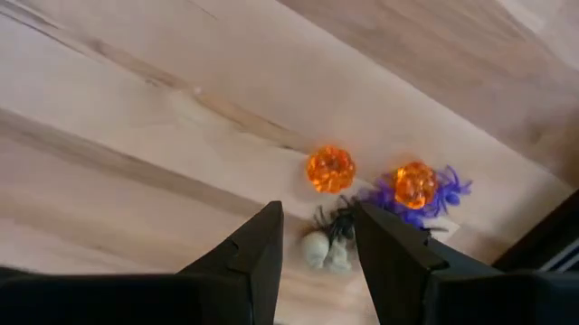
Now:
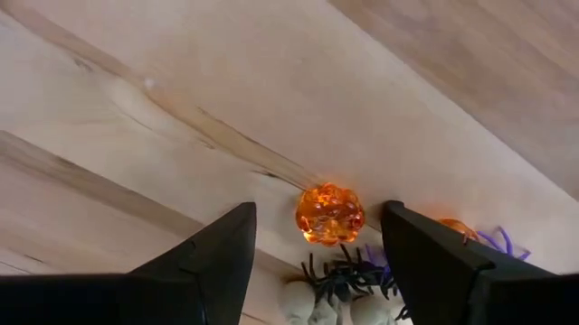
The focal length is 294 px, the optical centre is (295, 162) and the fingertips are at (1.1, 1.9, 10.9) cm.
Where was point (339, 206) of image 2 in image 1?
[336, 163]
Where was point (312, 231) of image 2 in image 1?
[320, 184]
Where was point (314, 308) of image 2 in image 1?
[328, 251]
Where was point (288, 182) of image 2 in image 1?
[298, 151]
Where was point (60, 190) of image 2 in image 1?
[126, 182]
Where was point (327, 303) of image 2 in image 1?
[338, 244]
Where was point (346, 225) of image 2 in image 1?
[343, 176]
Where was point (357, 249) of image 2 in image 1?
[353, 197]
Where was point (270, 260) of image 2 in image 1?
[292, 219]
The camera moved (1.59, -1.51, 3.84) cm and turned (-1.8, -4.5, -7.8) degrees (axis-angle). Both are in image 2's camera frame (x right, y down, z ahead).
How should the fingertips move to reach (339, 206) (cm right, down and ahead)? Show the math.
Same point in image 1: (336, 163)
Lens distortion: small
Corrected for the turn = (336, 163) rotated by (1.8, 4.5, 7.8) degrees = (360, 161)
Parallax in y = 161 - 206 = -45 px
Pixels from centre = 161 - 162 = -1 px
Depth = (focal length * move down - pixels from centre * move ahead) / parallax = (294 * (-1.51) - (-1) * 3.84) / (-45) = (-443.94 - (-3.84)) / (-45) = -440.1 / (-45) = 9.8 cm
Right of the camera = (x - centre x) * depth / focal length = (339 - 295) * 9.8 / 294 = 1.5 cm
Down from the camera = (y - centre y) * depth / focal length = (206 - 162) * 9.8 / 294 = 1.5 cm
Offset = (right, down, depth) - fingertips = (1.5, 1.5, 9.8) - (1.1, 1.9, 10.9) = (0.4, -0.4, -1.1) cm
Between the fingers? yes
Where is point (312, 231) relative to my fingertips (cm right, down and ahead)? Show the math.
Same point in image 1: (320, 184)
Lens distortion: small
Corrected for the turn = (320, 184) rotated by (1.8, 4.5, 7.8) degrees = (341, 180)
Parallax in y = 180 - 231 = -51 px
Pixels from centre = 180 - 162 = 18 px
Depth = (focal length * move down - pixels from centre * move ahead) / parallax = (294 * (-1.51) - 18 * 3.84) / (-51) = (-443.94 - 69.12) / (-51) = -513.06 / (-51) = 10.1 cm
Right of the camera = (x - centre x) * depth / focal length = (312 - 295) * 10.1 / 294 = 0.6 cm
Down from the camera = (y - centre y) * depth / focal length = (231 - 162) * 10.1 / 294 = 2.4 cm
Offset = (right, down, depth) - fingertips = (0.6, 2.4, 10.1) - (1.1, 1.9, 10.9) = (-0.5, 0.5, -0.8) cm
Between the fingers? yes
